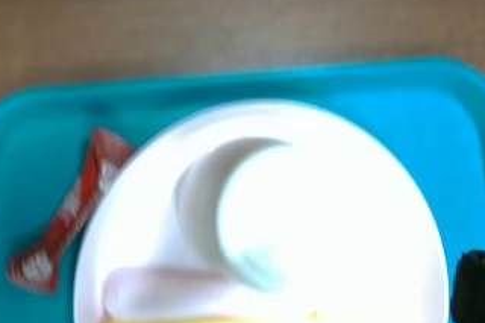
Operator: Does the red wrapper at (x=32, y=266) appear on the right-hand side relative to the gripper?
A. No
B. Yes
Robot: A.
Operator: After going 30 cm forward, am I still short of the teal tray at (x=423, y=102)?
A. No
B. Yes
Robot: A.
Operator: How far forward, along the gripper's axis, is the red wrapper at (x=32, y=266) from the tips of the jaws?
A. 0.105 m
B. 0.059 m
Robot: A.
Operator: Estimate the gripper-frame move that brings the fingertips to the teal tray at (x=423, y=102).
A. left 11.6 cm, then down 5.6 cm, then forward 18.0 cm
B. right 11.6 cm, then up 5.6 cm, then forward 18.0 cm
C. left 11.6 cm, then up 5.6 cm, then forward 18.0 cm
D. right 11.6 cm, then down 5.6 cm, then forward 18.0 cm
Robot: D.
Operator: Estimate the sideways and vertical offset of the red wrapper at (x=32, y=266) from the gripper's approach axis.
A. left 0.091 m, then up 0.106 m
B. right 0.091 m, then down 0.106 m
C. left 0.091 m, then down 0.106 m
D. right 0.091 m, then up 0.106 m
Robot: C.
